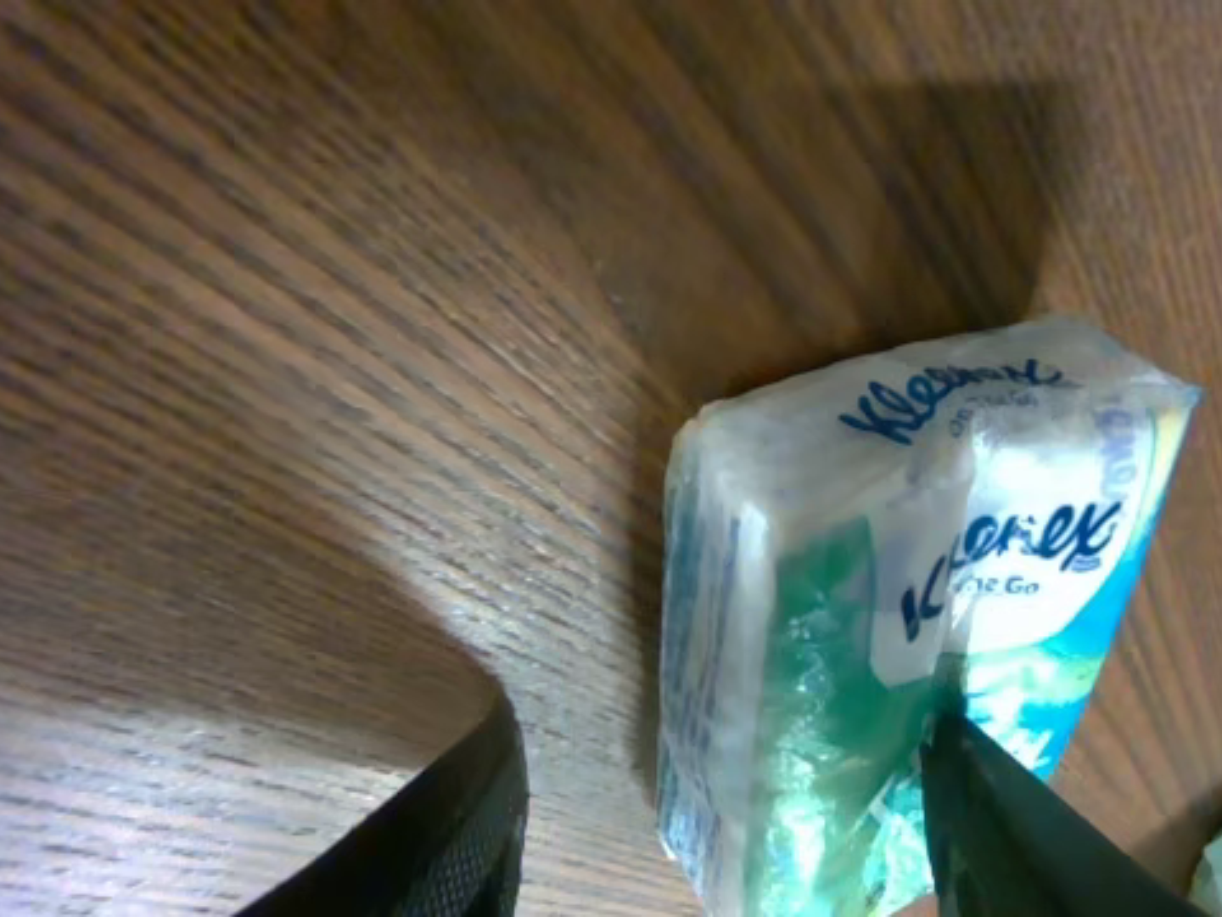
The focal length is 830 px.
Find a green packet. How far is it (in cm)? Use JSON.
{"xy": [917, 492], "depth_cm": 7.1}
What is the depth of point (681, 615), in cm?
8.5
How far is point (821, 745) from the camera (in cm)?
8.0
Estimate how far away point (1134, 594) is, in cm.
16.1
